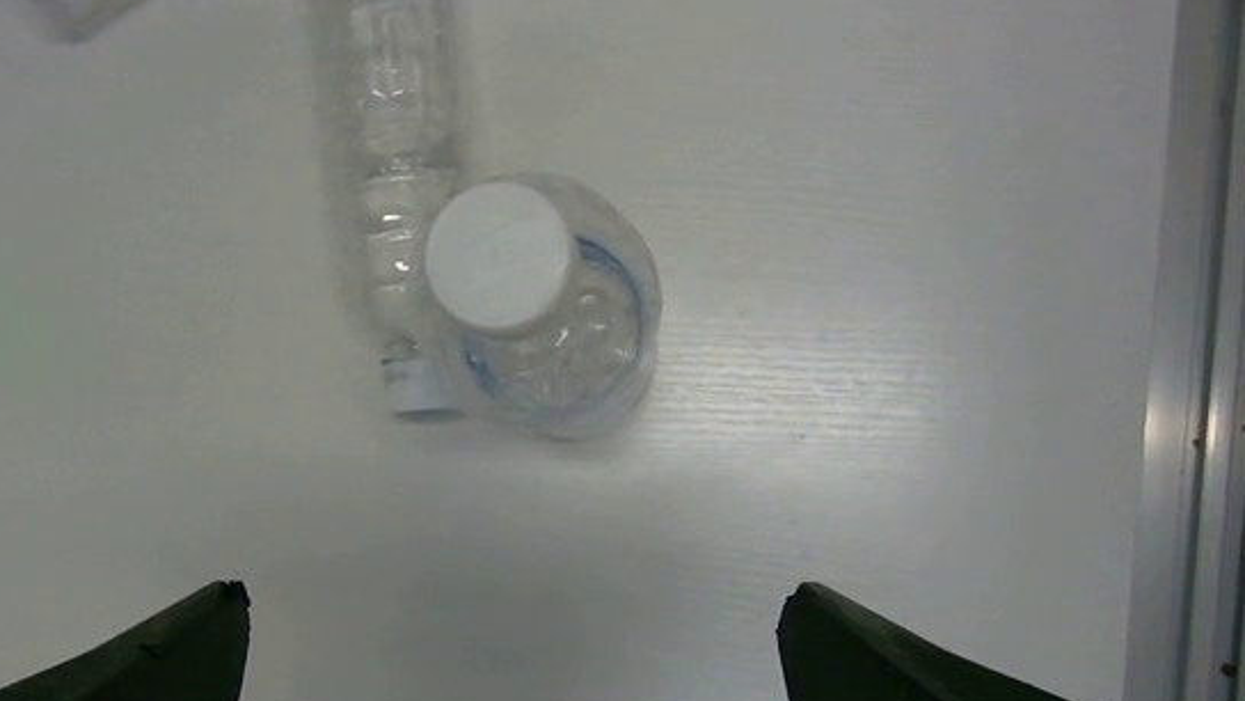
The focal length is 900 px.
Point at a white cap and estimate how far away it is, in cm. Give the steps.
Pixel: (500, 250)
Opposite edges: (446, 312), (553, 205)
Span in pixels = sqrt((553 - 446)**2 + (312 - 205)**2) = 151 px
Actual span ~ 3.0 cm
Depth = focal length * actual span / span in pixels = 900 * 3.0 / 151 = 17.9 cm
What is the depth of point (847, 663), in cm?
11.8
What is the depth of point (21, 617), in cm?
44.2
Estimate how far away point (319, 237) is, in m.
0.417
